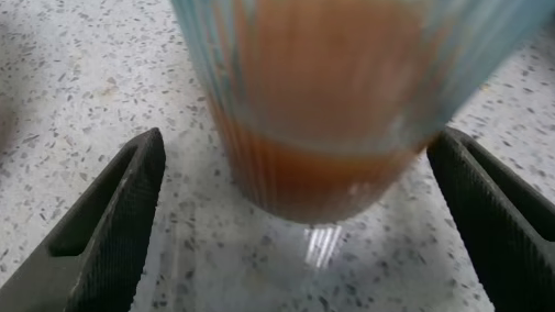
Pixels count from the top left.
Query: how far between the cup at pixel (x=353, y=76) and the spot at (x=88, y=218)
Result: ~2.7 in
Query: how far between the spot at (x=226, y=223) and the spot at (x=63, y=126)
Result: ~3.5 in
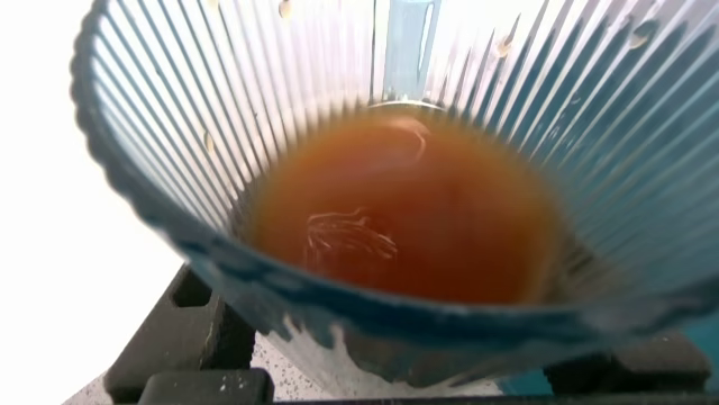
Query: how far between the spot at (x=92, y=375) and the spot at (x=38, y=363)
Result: ~2.1 in
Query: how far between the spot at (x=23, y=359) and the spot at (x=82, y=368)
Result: ~2.1 in
